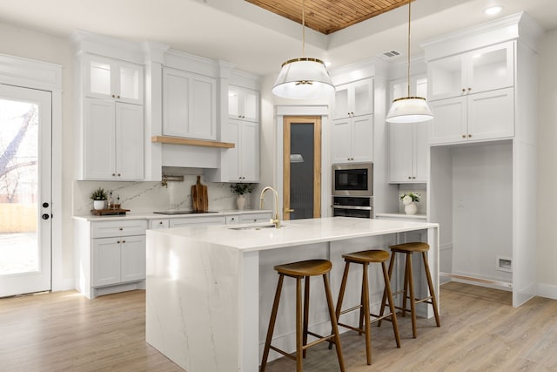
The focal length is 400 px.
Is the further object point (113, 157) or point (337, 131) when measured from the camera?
point (337, 131)

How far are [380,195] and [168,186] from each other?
2925 millimetres

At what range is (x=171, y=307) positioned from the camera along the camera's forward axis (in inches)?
112

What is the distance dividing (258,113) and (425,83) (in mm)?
2498

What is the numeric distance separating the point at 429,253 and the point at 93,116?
3.90m

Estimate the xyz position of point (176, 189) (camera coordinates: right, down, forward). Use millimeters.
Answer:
(-1437, 49, 5684)

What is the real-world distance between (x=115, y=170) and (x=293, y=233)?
9.34 feet

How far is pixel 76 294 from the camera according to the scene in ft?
15.1

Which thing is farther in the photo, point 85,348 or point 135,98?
point 135,98

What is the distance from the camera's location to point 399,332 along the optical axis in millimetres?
3381

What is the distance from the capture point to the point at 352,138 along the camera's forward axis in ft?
18.9

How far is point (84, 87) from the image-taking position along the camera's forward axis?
15.1 feet

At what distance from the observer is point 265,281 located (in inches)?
112

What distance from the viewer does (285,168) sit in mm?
6105

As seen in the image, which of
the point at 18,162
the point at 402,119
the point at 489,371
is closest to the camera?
the point at 489,371

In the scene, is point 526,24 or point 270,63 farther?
point 270,63

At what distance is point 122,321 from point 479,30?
4.65 m

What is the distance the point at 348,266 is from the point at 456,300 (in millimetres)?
2015

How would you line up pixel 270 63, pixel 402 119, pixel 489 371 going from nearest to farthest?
1. pixel 489 371
2. pixel 402 119
3. pixel 270 63

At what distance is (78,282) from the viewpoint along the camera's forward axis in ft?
15.4

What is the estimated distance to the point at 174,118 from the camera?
5.29m

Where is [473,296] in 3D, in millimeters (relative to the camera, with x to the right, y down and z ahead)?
(2166, 1231, 4504)

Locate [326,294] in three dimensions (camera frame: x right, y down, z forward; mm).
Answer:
(317, 709, 2658)
